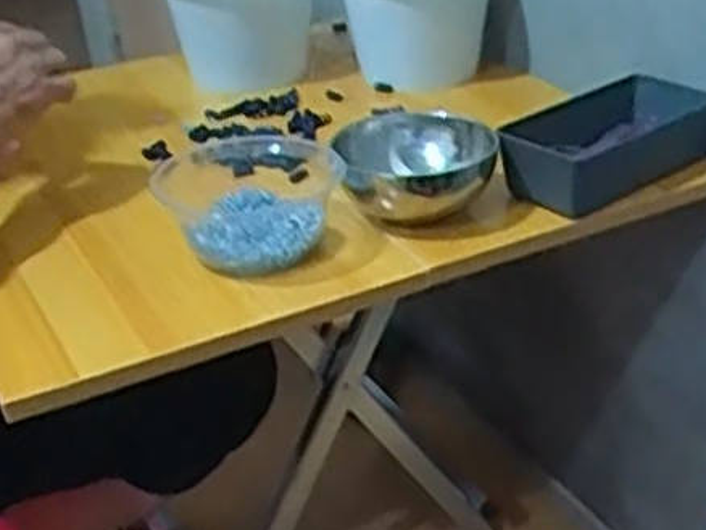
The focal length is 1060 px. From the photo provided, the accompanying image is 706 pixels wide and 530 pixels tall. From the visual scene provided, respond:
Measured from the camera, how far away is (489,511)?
1160 mm

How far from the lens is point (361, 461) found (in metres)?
1.220

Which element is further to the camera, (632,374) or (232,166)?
(632,374)

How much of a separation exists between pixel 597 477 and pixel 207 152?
61.2cm

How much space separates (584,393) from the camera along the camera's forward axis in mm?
1199

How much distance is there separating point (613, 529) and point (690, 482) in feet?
0.532

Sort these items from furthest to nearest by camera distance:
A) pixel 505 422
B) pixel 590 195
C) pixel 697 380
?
pixel 505 422 > pixel 697 380 > pixel 590 195

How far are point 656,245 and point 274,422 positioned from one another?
42.8 cm

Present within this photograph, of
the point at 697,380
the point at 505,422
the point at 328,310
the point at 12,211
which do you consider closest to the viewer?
the point at 328,310

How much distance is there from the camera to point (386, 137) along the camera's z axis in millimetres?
829

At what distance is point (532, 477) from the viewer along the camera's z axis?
4.375 feet

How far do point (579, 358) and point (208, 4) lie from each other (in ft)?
1.815

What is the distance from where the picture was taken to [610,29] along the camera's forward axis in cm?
97.1

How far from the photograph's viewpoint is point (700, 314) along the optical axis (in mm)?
971

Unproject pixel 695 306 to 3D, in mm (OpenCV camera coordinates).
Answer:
(321, 39, 977)

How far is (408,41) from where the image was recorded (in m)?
1.095

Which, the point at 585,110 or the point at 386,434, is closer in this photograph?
the point at 585,110

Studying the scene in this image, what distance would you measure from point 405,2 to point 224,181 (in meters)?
0.312

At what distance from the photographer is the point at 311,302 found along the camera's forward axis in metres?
0.741

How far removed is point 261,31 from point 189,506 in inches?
19.75

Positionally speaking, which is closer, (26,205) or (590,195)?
(590,195)

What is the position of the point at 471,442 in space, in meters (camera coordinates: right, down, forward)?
(0.164, 0.245, 1.439)

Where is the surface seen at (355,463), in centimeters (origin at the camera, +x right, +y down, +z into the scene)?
(0.3, 23.0, 121.6)
